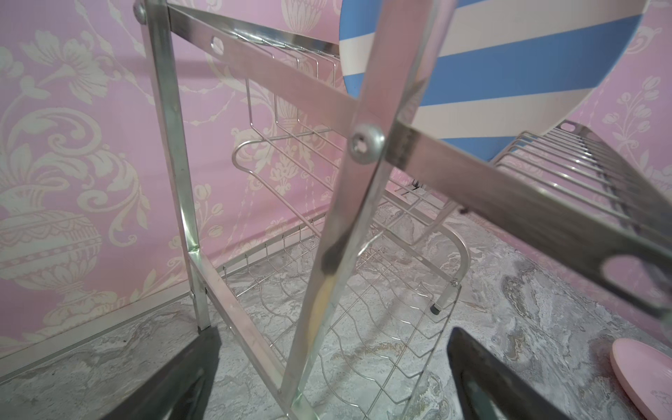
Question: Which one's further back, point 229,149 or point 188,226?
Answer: point 229,149

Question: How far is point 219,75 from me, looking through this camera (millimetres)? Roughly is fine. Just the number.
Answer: 265

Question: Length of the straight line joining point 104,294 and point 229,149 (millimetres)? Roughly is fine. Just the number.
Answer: 240

